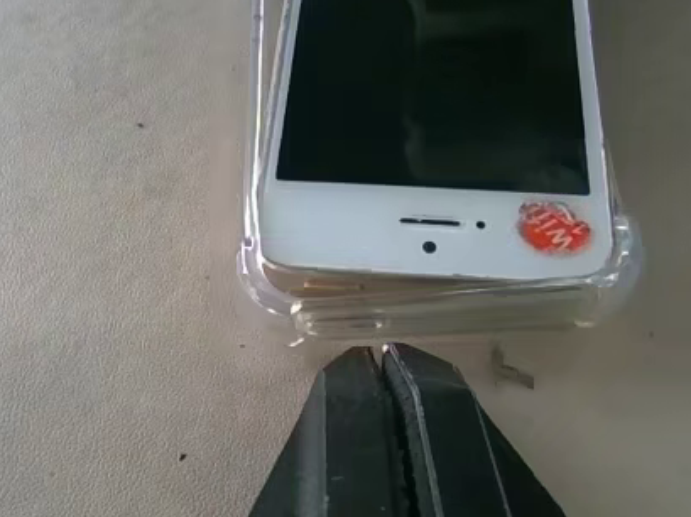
the small red sticker grip opening (m): 0.011
distance camera to the small red sticker (m): 0.102
